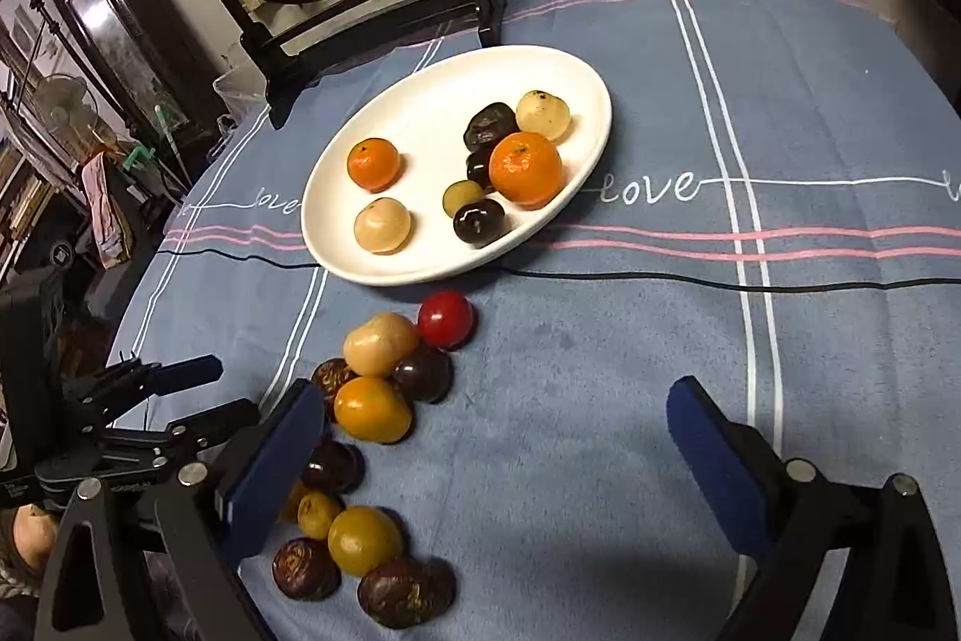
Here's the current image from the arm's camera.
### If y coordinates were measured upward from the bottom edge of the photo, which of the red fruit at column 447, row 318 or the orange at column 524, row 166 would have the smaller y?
the red fruit

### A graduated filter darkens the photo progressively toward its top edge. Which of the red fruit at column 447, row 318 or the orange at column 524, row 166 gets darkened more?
the orange

